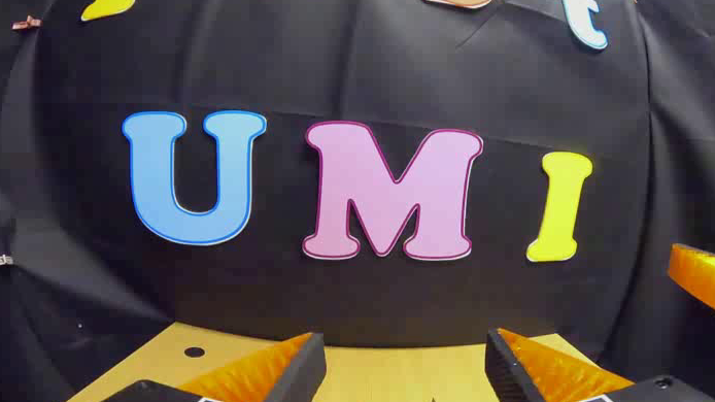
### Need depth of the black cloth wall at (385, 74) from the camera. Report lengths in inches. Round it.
24 inches

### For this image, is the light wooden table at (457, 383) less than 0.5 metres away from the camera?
No

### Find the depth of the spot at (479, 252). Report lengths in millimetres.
675 millimetres

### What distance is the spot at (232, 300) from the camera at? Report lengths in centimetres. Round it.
72 centimetres

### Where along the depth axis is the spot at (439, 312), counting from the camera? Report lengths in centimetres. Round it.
71 centimetres

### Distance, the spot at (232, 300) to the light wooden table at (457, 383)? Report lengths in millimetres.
560 millimetres

